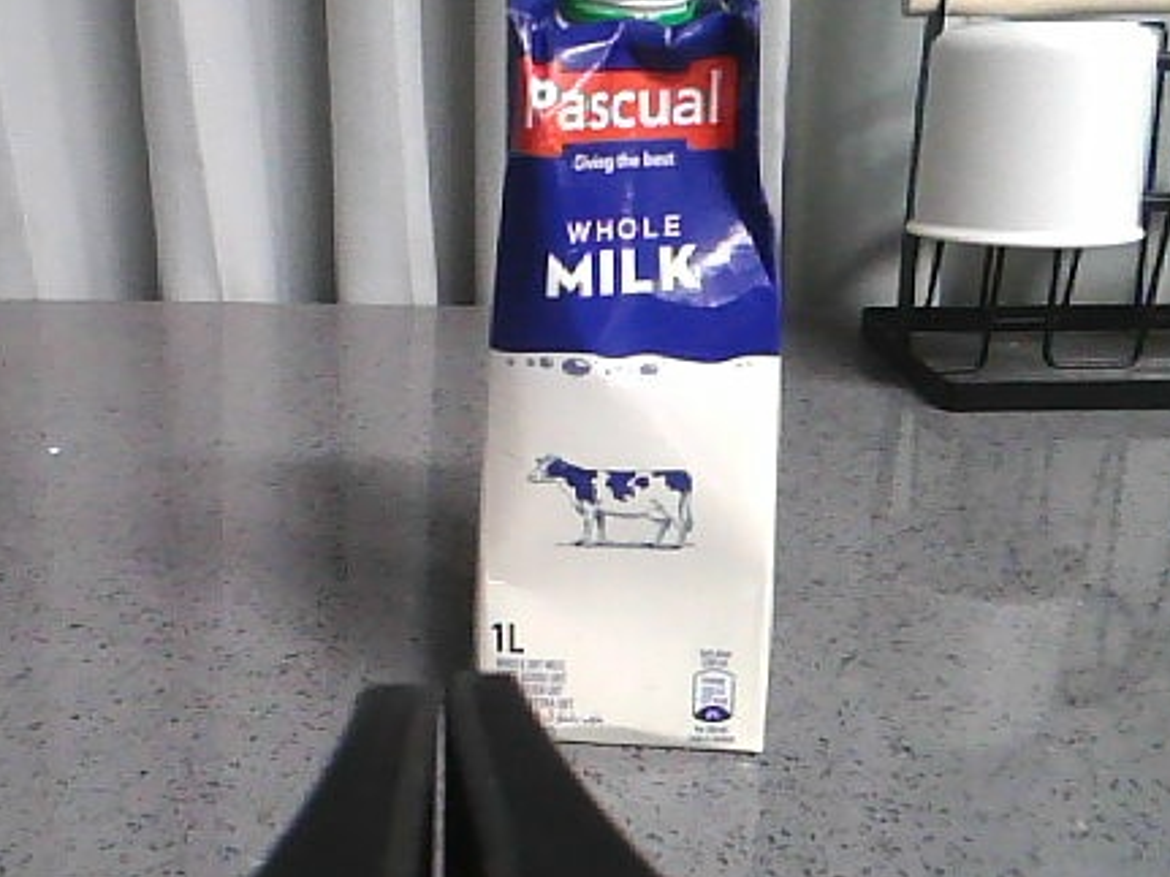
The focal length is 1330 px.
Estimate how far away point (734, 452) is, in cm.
31.0
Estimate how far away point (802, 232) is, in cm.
79.0
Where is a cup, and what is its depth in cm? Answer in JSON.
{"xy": [1038, 137], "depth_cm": 54.6}
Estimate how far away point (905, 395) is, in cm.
62.0
